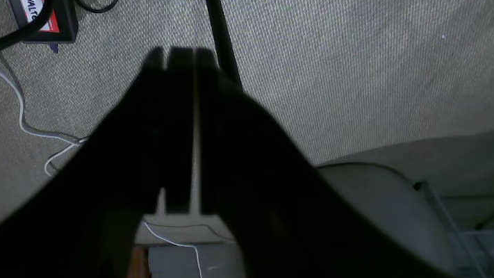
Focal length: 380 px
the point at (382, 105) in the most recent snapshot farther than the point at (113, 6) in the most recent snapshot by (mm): 202
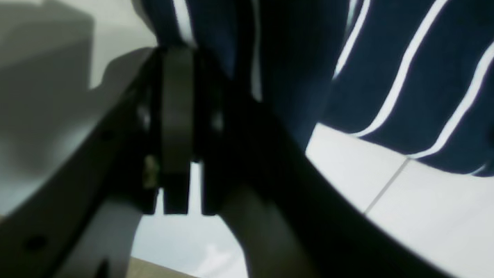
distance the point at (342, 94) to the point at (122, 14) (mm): 75
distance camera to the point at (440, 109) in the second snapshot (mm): 142
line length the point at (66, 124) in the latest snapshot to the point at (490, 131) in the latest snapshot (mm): 150
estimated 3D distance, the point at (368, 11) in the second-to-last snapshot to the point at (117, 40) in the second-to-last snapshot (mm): 277
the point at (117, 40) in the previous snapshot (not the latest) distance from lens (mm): 389
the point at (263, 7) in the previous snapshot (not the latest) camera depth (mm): 400
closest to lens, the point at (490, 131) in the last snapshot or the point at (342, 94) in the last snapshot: point at (342, 94) in the last snapshot
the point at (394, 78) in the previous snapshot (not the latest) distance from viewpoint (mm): 521
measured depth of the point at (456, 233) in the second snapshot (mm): 177
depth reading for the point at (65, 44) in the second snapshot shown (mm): 100
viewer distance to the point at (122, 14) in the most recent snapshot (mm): 102
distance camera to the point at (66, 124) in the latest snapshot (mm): 111
